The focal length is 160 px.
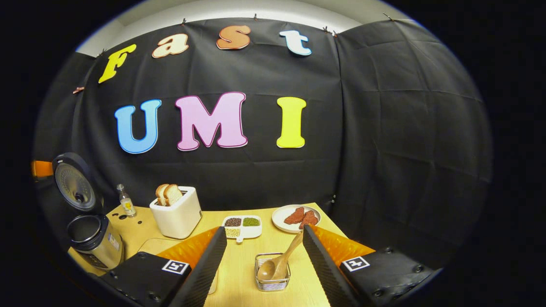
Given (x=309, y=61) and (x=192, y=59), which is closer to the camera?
(x=192, y=59)

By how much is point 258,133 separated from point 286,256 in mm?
641

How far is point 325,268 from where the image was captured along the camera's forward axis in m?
0.068

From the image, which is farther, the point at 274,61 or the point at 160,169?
the point at 274,61

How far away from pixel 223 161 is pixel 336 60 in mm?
1130

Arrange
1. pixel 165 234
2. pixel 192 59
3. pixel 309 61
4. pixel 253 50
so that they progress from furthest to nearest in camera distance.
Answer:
pixel 309 61 → pixel 253 50 → pixel 192 59 → pixel 165 234

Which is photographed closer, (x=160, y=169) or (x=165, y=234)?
(x=165, y=234)

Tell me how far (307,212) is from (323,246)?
58.0 centimetres

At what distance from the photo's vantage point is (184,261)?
0.210ft

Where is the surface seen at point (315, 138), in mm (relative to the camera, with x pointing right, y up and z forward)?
(252, 100, 896)

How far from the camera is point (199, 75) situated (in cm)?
64.2

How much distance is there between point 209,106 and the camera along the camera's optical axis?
68.8 centimetres

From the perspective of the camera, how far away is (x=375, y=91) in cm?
69.9

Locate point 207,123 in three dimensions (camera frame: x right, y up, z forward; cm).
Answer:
(-31.5, 16.8, 69.8)

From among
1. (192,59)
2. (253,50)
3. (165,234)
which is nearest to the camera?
(165,234)

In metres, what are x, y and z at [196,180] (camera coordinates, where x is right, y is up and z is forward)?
(-0.387, -0.154, 0.717)

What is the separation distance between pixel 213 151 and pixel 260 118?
1.003 ft

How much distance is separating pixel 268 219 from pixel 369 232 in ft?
2.133

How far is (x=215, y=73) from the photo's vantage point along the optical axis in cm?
66.9

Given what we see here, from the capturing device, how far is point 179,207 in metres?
0.435

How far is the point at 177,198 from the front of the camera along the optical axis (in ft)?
1.611

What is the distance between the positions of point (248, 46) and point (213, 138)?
649 mm

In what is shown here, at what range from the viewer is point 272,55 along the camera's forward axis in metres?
0.754
